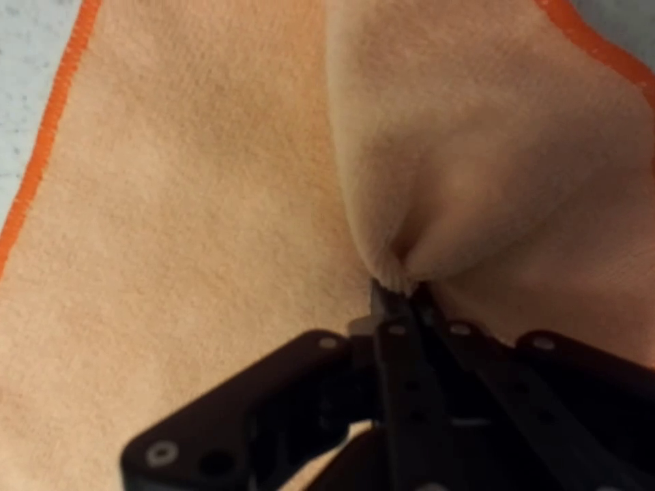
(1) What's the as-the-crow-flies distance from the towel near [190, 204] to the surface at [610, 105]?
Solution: 132 mm
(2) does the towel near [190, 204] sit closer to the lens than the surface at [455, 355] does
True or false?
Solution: False
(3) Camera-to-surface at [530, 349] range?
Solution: 121 mm
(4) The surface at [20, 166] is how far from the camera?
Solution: 153 mm
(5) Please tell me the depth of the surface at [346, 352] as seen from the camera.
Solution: 121 mm
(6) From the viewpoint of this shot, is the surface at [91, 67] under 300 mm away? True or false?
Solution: True
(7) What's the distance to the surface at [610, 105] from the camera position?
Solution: 154 mm
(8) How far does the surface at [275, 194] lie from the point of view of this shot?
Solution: 160 mm
